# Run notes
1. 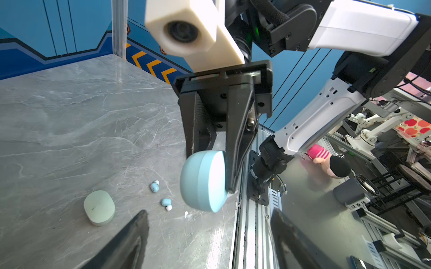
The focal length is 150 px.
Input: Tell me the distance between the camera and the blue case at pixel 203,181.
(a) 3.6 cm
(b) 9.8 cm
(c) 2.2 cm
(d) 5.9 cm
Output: b
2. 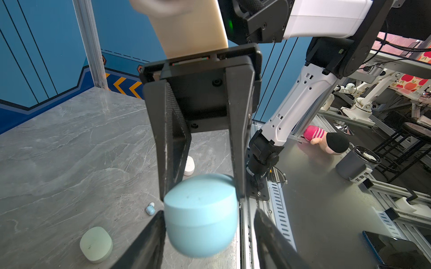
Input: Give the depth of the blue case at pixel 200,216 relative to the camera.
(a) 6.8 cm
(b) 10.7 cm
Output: a
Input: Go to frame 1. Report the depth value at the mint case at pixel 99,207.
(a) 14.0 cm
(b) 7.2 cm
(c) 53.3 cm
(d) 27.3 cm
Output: d
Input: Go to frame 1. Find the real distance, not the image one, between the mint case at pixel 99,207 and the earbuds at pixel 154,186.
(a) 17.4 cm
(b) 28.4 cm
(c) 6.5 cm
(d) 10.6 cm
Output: d
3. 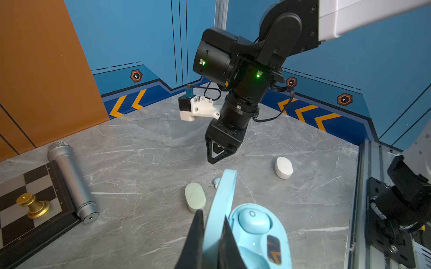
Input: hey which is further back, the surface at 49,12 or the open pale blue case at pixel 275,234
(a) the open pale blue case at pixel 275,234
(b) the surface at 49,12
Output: b
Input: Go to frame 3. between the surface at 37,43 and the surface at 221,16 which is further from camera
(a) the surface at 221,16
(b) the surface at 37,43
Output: a
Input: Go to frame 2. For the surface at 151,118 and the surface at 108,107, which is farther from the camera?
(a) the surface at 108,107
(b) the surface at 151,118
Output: a
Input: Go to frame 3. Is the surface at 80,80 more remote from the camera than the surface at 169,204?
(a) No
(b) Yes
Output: b
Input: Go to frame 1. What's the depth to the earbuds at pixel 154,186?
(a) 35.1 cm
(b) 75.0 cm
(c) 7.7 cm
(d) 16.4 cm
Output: a
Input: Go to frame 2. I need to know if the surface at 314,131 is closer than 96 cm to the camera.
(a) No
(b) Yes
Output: b
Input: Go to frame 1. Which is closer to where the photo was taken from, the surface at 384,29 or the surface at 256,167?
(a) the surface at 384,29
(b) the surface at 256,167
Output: a
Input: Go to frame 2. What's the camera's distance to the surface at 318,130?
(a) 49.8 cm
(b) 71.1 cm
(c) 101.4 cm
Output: b
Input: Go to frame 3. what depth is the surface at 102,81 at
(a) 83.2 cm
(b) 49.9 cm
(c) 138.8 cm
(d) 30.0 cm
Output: b
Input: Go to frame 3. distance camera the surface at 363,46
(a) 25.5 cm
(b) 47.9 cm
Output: b
